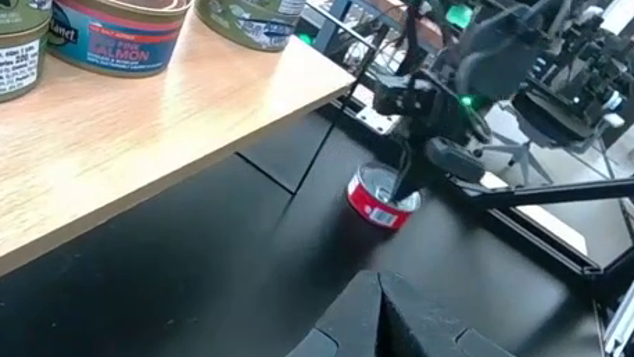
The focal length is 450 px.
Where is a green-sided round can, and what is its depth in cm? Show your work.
Location: (251, 25)
Opposite edges: (231, 39), (248, 2)
Apparent size = sqrt((248 - 231)^2 + (39 - 2)^2) = 41 px
True size ≈ 3.1 cm
Depth = focal length * true size / apparent size = 450 * 3.1 / 41 = 34.0 cm
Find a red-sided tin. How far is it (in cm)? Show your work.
Location: (372, 184)
Opposite edges: (355, 172), (407, 218)
Apparent size = sqrt((407 - 355)^2 + (218 - 172)^2) = 69 px
True size ≈ 8.3 cm
Depth = focal length * true size / apparent size = 450 * 8.3 / 69 = 54.1 cm
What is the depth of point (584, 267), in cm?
67.6
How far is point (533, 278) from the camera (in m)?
0.62
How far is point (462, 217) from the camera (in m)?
0.65
